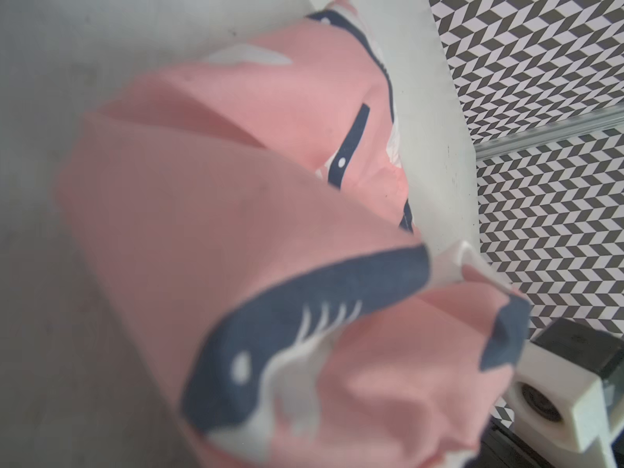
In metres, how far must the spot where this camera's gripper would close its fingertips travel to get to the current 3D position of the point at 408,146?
0.243

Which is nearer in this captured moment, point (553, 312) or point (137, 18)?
point (137, 18)

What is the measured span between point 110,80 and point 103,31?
0.011 m

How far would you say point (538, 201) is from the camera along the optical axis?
62.7cm

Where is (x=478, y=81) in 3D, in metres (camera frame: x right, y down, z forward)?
(0.318, -0.272, 0.497)

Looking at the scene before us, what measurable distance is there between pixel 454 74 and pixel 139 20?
560 mm

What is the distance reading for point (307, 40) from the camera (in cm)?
9.1

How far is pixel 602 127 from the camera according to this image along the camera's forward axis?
559 millimetres

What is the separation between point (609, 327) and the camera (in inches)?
20.11

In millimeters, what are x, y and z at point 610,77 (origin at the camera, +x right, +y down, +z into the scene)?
(553, -273, 473)

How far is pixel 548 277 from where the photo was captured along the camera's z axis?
587mm

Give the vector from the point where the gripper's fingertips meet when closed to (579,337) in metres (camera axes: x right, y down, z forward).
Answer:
(0.116, -0.010, 0.018)

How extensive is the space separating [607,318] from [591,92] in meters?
0.435

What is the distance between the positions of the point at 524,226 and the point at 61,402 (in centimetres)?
82.5

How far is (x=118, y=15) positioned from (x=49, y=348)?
0.077 metres

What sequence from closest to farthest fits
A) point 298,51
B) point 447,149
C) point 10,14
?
point 10,14
point 298,51
point 447,149

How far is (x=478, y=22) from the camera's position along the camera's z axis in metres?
0.399

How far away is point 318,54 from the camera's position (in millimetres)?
92

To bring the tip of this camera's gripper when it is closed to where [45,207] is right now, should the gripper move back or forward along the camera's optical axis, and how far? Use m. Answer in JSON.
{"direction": "back", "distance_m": 0.035}

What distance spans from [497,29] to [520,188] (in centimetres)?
39.7

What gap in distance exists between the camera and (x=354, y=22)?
11.1 cm

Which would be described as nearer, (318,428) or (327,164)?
(318,428)

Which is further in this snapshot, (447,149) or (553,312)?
(553,312)

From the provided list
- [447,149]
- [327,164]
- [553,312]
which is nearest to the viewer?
[327,164]

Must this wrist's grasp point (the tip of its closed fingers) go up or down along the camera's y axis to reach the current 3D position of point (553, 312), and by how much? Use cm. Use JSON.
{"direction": "down", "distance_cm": 11.6}

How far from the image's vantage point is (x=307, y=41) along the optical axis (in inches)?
3.56

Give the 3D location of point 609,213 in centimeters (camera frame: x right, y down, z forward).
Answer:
(64.7, -4.2, 54.4)
